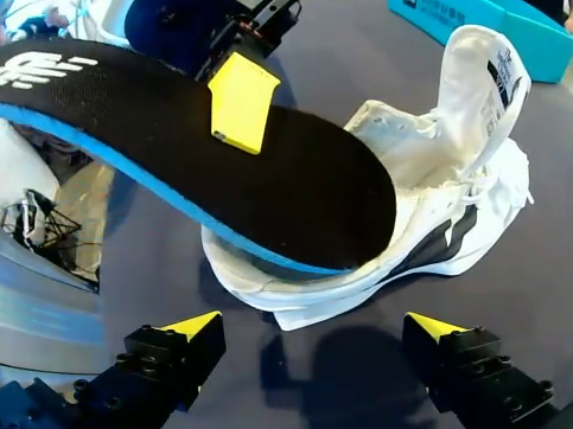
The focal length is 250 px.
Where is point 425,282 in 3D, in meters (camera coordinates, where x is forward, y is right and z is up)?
(0.183, 0.117, -0.058)

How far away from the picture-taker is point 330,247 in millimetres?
96

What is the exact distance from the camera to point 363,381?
16.1 cm

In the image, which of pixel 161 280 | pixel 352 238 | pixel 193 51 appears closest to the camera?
pixel 352 238

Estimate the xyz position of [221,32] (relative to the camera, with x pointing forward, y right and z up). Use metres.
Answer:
(0.118, -0.043, 0.110)

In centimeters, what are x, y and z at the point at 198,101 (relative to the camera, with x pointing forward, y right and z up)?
(8.4, -3.4, 4.3)

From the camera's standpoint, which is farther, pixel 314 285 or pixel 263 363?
pixel 263 363

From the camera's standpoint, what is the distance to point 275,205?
0.088 m

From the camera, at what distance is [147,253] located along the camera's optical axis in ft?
0.876

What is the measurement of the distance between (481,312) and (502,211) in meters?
0.090

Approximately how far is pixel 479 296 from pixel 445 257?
7.0 cm

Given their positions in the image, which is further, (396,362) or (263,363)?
(263,363)

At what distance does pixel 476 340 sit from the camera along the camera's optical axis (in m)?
0.054

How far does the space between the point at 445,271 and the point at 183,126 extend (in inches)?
8.07

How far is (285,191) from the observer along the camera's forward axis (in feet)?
0.300

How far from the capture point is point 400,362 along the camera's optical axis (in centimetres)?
16.0

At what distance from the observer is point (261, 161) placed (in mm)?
90

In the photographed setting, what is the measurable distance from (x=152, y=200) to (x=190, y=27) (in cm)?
23.7

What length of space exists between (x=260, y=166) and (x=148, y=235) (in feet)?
0.829

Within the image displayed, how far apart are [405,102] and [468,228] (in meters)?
0.206

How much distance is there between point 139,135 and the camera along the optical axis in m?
0.063

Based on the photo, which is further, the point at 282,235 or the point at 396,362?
the point at 396,362

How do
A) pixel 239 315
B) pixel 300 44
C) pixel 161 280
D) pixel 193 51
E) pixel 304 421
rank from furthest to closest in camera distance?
pixel 300 44 > pixel 161 280 > pixel 239 315 > pixel 304 421 > pixel 193 51
